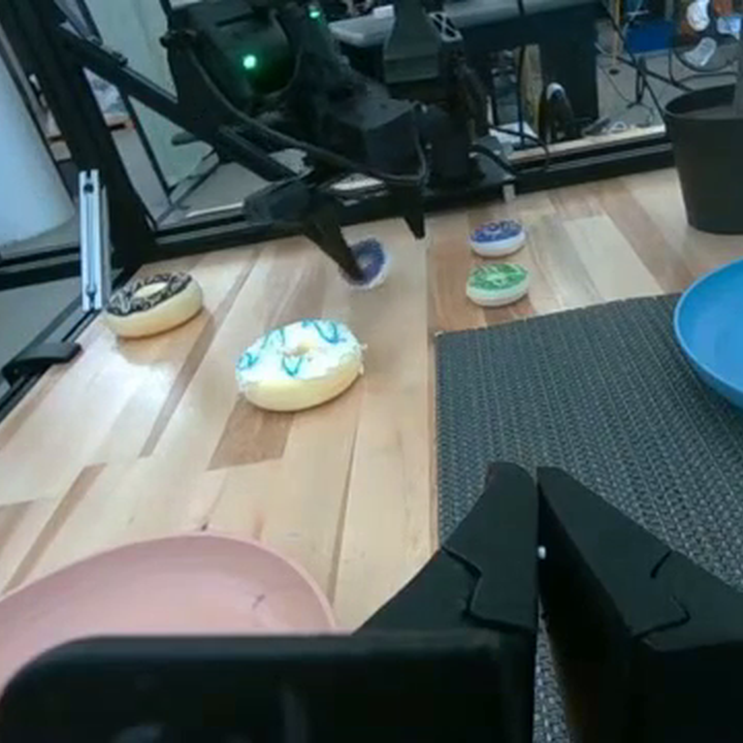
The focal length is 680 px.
Tell me which of the tiny blue donut at <500, 236> and the cream donut at <298, 364> is more distant from the lens. tiny blue donut
Find the true width of the cream donut at <298, 364>. Measure in mm. 79
Between the pink plate at <192, 585> and the cream donut at <298, 364>, what's the distance in mm? 162
